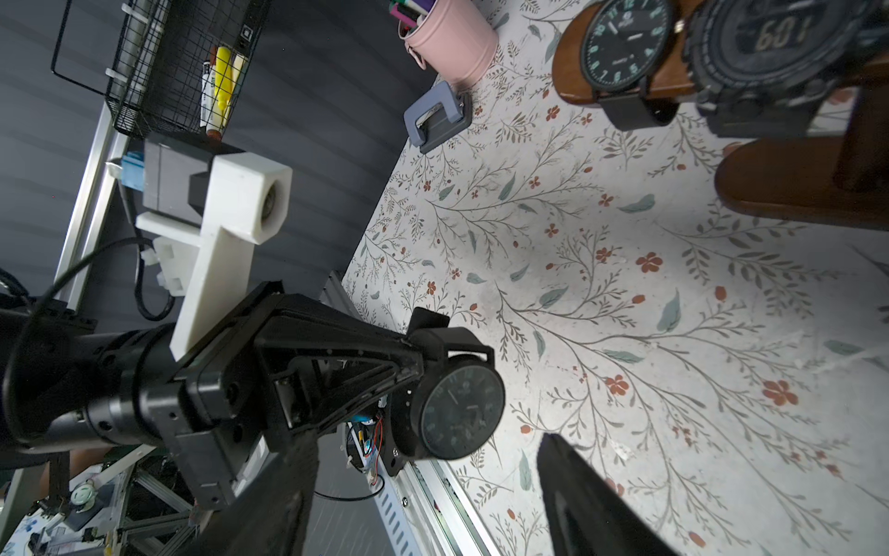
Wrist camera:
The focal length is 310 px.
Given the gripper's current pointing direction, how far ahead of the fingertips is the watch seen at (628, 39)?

0.114 m

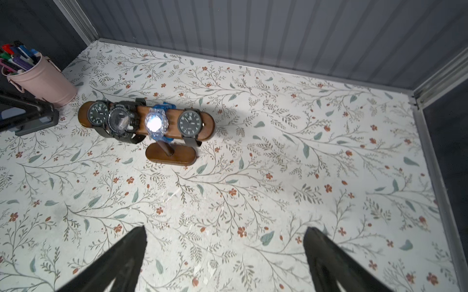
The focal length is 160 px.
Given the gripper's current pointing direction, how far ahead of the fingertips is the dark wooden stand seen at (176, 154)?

0.282 m

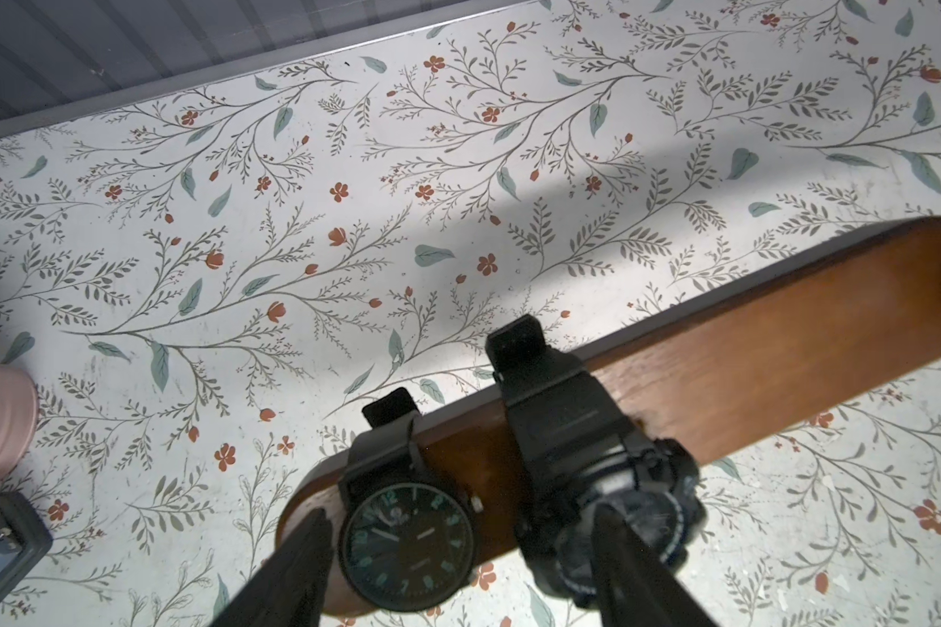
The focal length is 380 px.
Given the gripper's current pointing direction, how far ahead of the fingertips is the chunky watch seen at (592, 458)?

0.009 m

